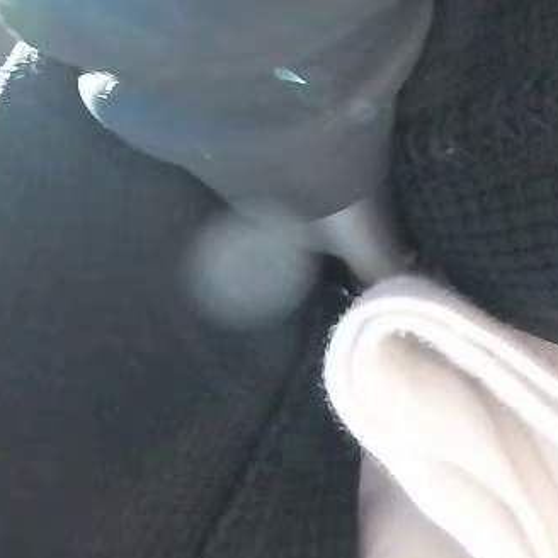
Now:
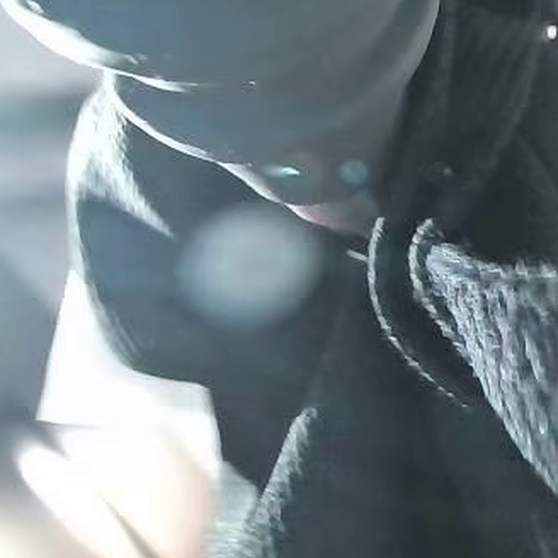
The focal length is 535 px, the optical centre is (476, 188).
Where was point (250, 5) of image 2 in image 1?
out of view
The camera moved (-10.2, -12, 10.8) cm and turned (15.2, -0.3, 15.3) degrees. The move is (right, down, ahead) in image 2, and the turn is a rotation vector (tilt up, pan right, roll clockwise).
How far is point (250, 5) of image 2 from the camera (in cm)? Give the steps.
In image 1: out of view, so can't triangulate
Depth ≈ 8.2 cm
